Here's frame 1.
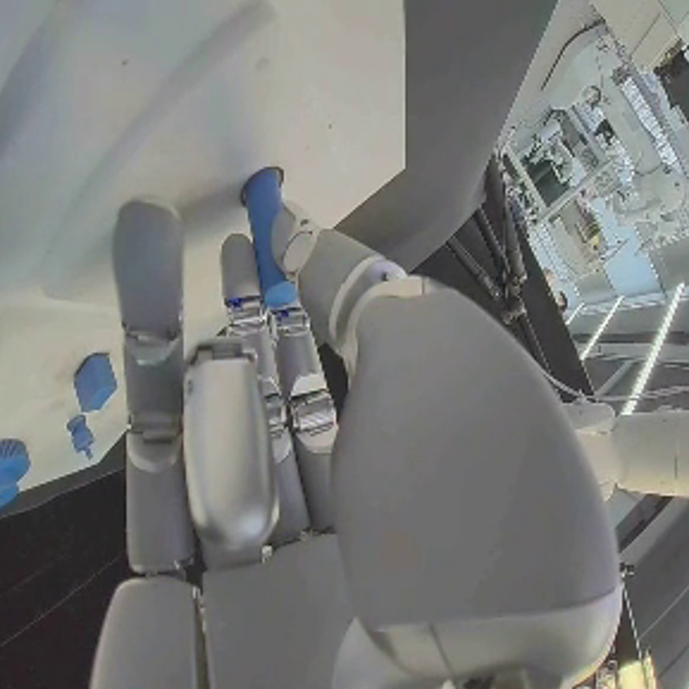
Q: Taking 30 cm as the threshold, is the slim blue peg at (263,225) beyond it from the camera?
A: no
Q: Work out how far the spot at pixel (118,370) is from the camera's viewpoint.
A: 17.3 cm
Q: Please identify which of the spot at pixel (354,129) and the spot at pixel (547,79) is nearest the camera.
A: the spot at pixel (354,129)
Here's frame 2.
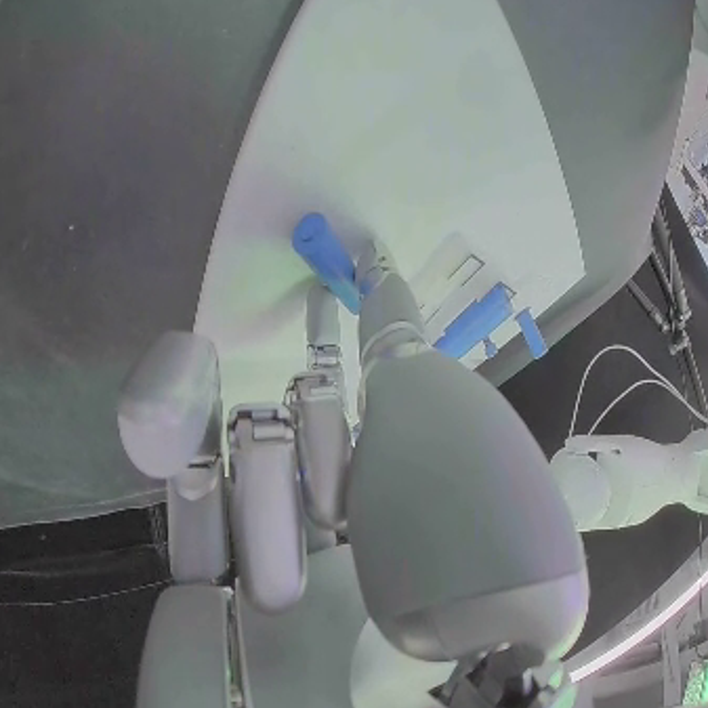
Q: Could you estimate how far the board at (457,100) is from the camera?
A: 8.1 cm
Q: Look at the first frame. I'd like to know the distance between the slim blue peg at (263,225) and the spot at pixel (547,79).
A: 274.8 cm
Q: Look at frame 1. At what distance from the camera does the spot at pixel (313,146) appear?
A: 14.3 cm
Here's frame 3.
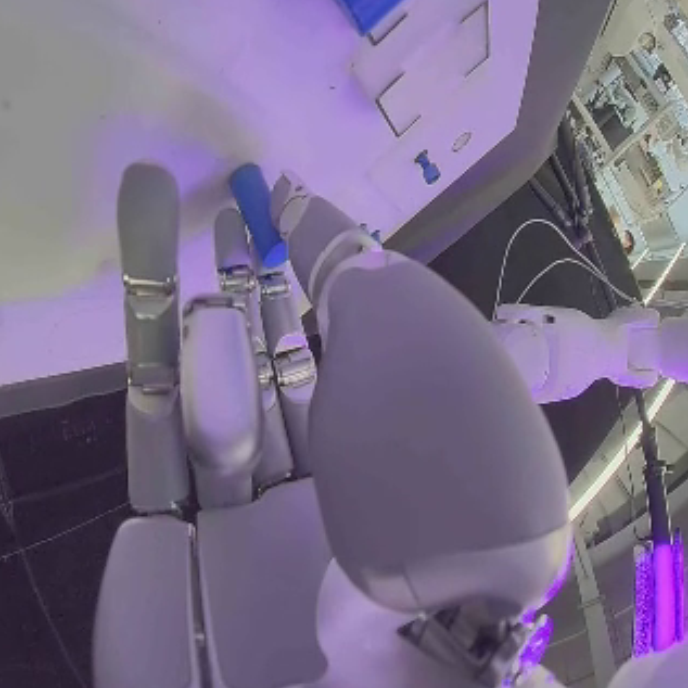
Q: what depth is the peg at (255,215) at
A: 12.1 cm
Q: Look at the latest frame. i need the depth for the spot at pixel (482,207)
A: 54.2 cm
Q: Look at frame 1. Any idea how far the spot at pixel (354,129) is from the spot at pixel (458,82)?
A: 8.3 cm
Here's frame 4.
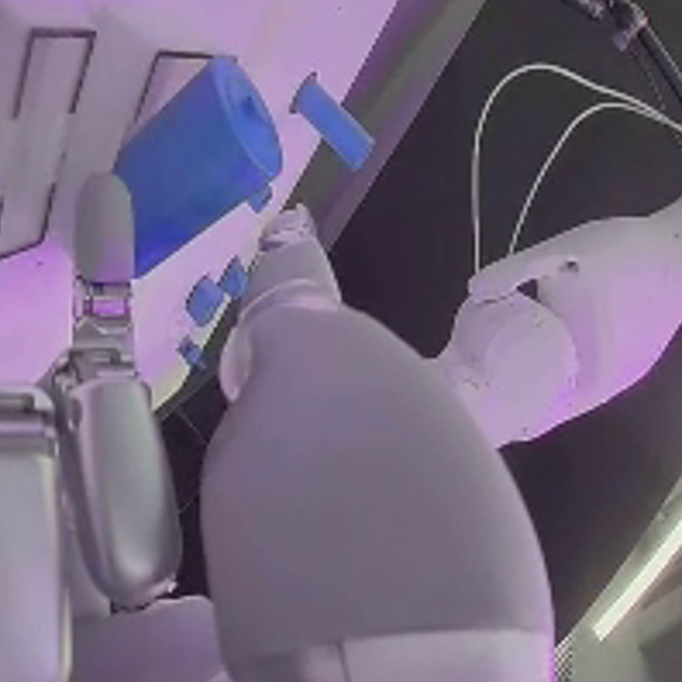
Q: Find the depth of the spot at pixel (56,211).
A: 10.9 cm
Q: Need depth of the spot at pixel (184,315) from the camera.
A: 29.7 cm
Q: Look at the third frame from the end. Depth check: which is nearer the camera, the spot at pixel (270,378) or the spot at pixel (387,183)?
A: the spot at pixel (387,183)
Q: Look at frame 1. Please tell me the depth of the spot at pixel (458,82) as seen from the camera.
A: 17.1 cm
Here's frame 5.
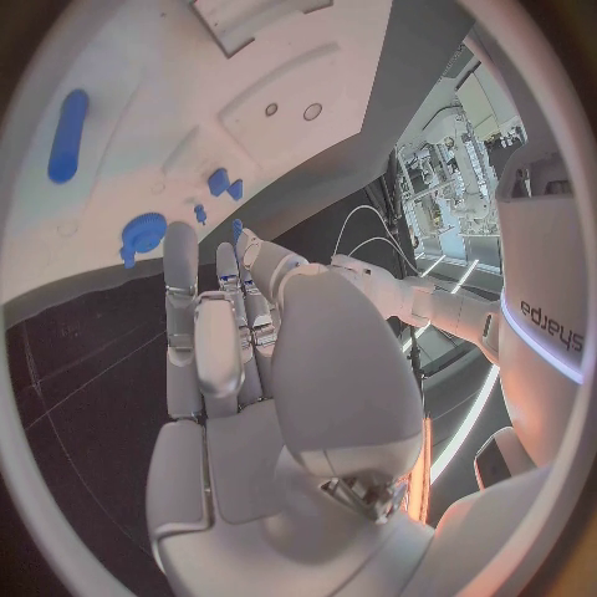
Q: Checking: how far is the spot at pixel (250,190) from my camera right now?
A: 24.8 cm
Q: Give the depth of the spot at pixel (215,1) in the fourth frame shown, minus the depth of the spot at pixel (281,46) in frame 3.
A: 4.4 cm
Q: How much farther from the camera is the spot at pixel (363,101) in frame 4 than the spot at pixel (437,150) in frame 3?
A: 15.1 cm
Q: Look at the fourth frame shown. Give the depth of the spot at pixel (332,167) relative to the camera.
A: 41.8 cm
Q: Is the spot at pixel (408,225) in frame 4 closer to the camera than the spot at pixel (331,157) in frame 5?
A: no
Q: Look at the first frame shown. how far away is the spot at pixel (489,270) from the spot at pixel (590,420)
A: 38.3 cm
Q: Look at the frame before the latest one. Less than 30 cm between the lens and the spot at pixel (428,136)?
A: no
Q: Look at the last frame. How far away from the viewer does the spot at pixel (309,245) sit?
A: 68.9 cm
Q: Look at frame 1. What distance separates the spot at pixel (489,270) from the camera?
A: 65.3 cm
